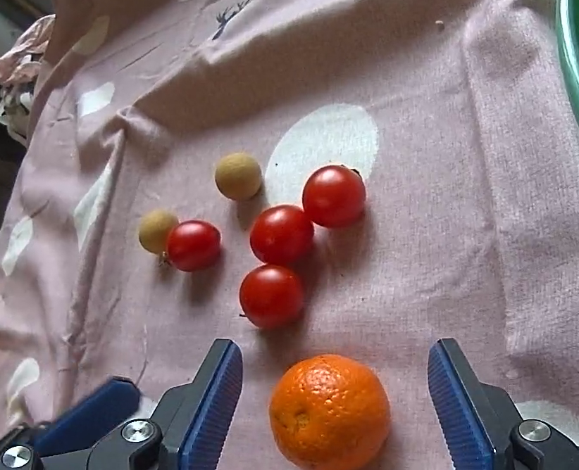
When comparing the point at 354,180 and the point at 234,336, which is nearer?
the point at 354,180

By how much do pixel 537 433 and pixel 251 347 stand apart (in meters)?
0.146

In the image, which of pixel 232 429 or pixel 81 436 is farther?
pixel 232 429

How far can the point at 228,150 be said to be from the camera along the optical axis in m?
0.273

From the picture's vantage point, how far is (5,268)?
416mm

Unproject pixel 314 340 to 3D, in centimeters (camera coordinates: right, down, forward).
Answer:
(1.0, 4.5, 18.1)

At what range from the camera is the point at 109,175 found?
0.955ft

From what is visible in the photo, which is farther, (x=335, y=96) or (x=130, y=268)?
(x=130, y=268)

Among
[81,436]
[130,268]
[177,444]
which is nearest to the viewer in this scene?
[177,444]

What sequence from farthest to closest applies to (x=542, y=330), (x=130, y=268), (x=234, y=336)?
(x=130, y=268)
(x=234, y=336)
(x=542, y=330)

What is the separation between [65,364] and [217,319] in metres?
0.112

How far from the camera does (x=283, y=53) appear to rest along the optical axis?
24.7 centimetres

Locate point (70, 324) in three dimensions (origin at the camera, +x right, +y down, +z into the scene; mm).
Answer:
(-141, 56, 249)

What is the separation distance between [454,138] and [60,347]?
254 mm

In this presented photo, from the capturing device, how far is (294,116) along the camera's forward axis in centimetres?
25.1

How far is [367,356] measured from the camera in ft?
0.544

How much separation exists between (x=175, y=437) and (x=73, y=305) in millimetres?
207

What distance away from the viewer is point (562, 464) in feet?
0.199

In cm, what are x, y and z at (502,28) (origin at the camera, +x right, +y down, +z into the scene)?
(8.8, -8.8, 15.2)

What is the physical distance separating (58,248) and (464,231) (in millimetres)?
334

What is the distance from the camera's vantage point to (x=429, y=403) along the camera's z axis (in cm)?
14.4

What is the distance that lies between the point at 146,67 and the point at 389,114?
296 millimetres

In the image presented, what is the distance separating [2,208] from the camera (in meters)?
1.756
